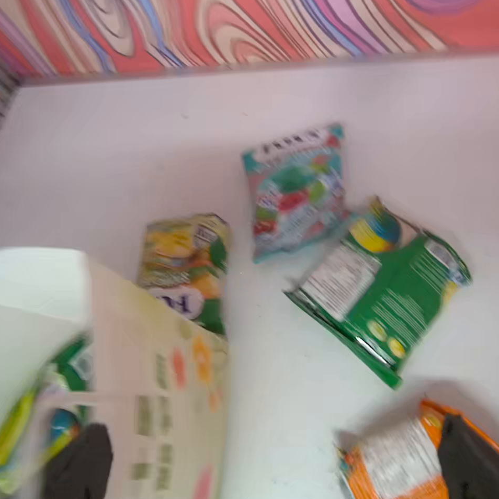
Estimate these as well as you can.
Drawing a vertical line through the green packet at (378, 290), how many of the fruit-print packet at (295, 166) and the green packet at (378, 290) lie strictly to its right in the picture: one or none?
none
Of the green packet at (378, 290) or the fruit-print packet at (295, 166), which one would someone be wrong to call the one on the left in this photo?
the green packet
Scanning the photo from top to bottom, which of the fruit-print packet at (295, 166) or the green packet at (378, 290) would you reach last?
the green packet
